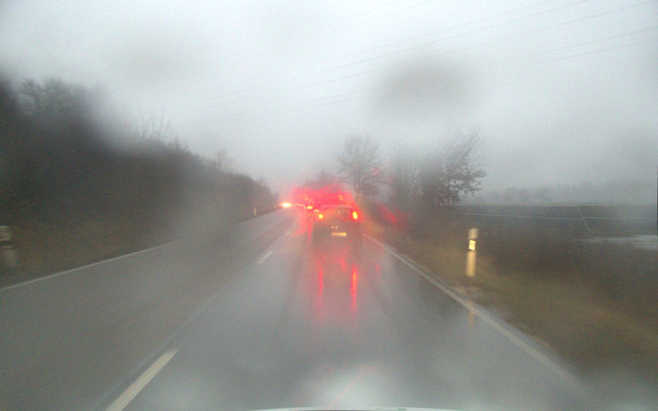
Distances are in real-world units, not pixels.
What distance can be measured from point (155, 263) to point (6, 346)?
7923 mm

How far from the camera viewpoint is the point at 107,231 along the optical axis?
23.9 meters

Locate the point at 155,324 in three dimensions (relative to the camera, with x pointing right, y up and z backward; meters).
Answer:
(-2.26, -1.48, -6.99)

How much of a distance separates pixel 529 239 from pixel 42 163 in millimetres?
17367

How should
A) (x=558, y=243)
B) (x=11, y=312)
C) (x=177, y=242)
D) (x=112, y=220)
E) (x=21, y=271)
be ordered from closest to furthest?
(x=11, y=312), (x=21, y=271), (x=558, y=243), (x=177, y=242), (x=112, y=220)

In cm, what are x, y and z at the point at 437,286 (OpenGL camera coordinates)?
(201, -156, -1079)

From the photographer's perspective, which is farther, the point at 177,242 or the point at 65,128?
the point at 65,128

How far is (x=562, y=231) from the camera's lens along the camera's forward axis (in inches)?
620

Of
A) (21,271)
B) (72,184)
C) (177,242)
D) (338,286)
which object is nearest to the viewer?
(21,271)

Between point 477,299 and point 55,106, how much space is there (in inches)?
793

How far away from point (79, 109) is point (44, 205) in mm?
7311

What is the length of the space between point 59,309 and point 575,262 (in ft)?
39.6

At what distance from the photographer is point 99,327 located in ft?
22.4

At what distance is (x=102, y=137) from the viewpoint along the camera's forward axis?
26863 millimetres

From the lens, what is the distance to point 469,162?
112 ft

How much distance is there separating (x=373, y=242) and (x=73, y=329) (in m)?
12.2

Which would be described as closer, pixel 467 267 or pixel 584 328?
pixel 584 328

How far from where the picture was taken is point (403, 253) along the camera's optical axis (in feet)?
56.4

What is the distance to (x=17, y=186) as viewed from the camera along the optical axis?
19145 millimetres

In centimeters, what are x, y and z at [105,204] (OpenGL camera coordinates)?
(-1097, -11, -2649)

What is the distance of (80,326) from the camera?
692cm

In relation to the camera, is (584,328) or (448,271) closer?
(584,328)

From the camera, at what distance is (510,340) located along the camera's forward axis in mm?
6561
